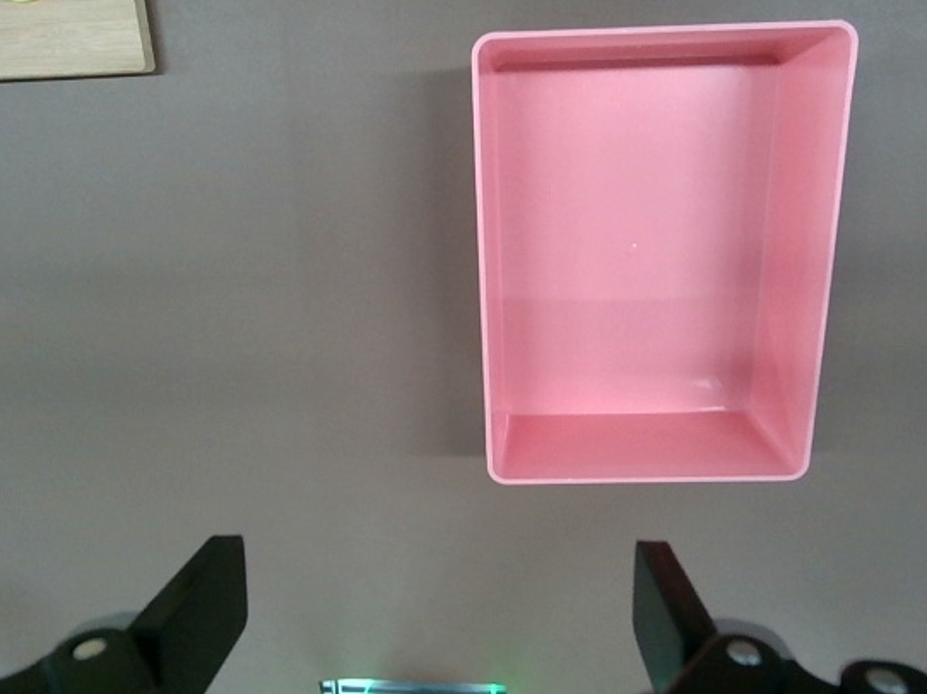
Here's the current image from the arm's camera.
How far must the arm move sideways so the gripper is aligned with the pink bin at pixel 662,163?

Right 152 mm

how much further forward from fingertips to the pink bin at pixel 662,163

380 mm

In the wrist camera image, does the gripper need to move up or down to point straight at the pink bin at pixel 662,163?

Up

